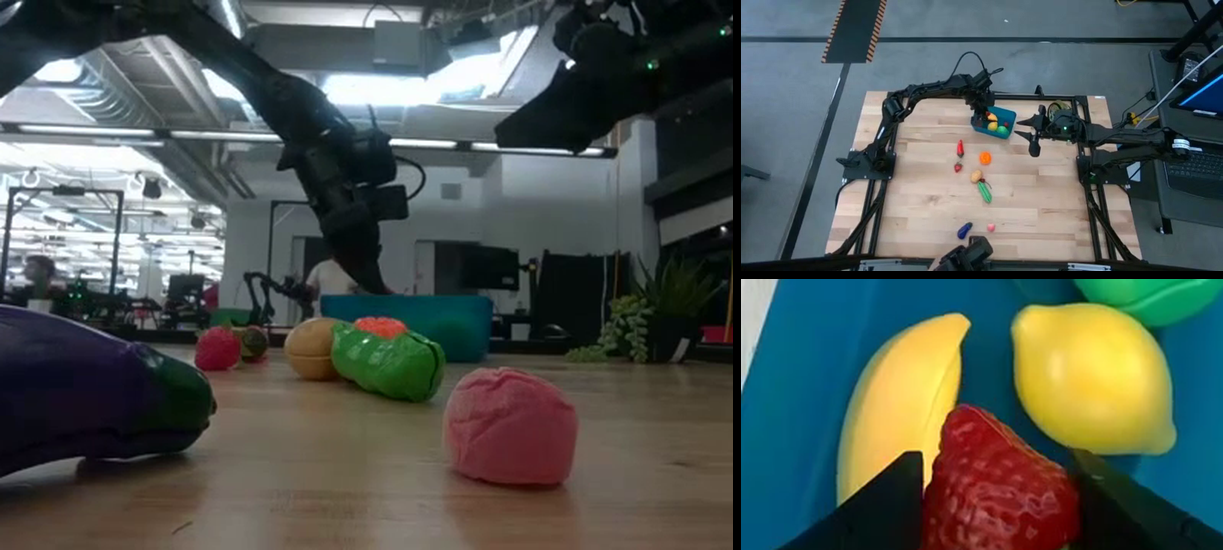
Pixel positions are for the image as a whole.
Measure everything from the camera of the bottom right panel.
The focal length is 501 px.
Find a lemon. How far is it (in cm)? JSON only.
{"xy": [1091, 378], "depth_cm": 13.6}
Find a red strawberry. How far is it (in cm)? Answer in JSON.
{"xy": [994, 509], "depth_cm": 8.6}
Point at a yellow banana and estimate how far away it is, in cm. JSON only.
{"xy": [899, 405], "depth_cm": 14.0}
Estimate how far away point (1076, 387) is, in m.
0.137
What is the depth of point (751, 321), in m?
0.174
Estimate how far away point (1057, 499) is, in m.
0.087
